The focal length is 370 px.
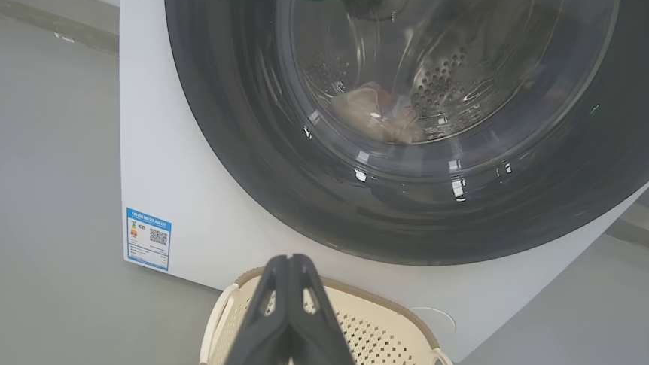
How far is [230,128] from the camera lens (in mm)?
370

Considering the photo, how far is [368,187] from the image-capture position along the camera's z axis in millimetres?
402

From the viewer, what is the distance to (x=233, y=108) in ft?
1.187

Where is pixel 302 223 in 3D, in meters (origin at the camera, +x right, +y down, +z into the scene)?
(-0.026, 0.047, 0.415)

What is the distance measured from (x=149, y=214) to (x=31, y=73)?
683 millimetres

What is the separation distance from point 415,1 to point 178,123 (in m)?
0.275

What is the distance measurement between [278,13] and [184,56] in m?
0.097

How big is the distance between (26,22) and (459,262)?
1.274 m

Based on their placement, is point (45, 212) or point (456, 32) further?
point (45, 212)

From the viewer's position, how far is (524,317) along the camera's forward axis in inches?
30.25

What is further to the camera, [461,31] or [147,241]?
[147,241]

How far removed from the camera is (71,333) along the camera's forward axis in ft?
1.459

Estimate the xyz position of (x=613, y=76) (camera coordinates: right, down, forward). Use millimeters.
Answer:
(246, -90, 321)

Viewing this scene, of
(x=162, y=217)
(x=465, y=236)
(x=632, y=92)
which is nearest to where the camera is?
(x=632, y=92)

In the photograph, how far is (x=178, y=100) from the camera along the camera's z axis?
38.9cm

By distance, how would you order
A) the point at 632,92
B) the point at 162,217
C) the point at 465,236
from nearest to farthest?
the point at 632,92, the point at 465,236, the point at 162,217

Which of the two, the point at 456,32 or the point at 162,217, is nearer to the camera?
the point at 456,32

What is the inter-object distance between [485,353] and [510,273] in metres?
0.260

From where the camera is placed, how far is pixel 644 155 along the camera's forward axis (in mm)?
333

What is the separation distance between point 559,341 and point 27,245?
0.991 meters

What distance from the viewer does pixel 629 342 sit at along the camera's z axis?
0.817m

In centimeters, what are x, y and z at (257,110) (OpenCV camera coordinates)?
(-6.9, -7.3, 36.8)

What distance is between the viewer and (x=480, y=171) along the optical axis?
392 mm
